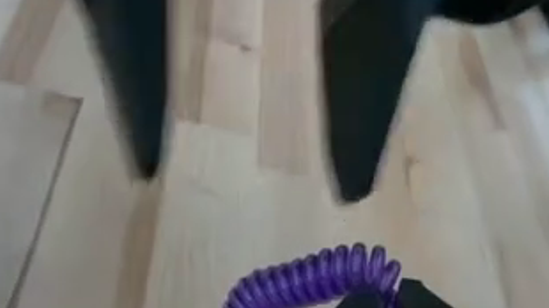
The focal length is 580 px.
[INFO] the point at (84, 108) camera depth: 11 inches
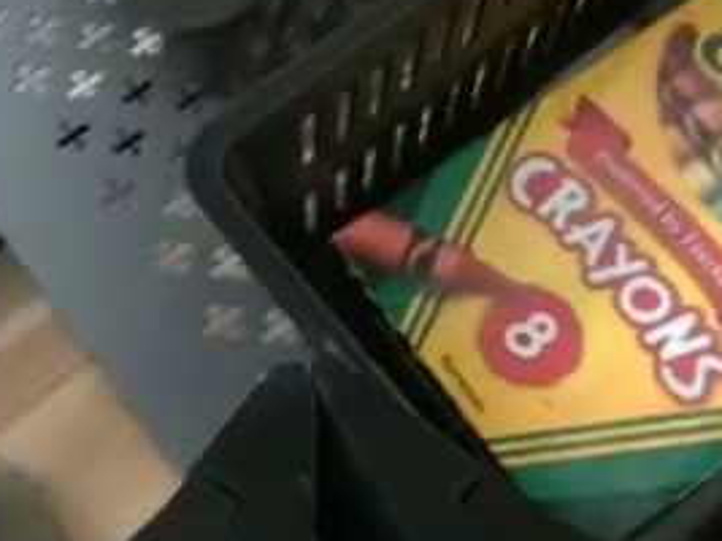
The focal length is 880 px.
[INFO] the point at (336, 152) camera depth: 6 inches
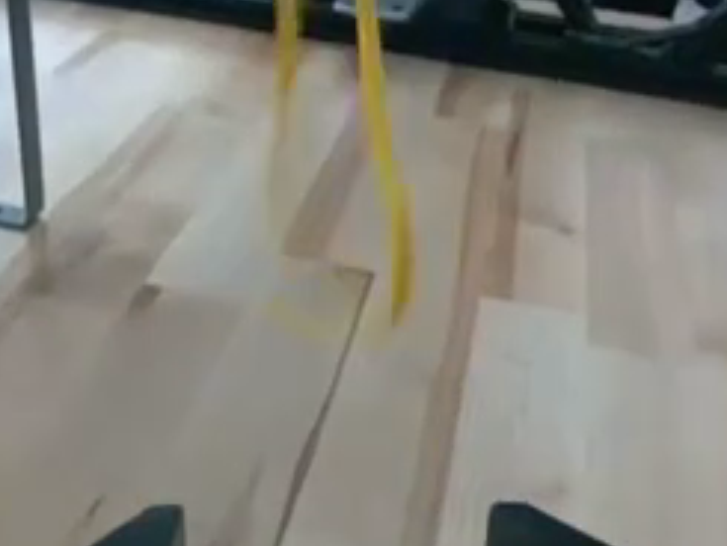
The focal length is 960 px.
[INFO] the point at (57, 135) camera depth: 19 inches
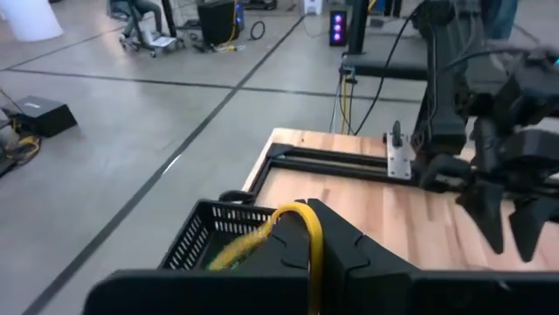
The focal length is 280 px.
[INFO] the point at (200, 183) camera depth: 76 inches
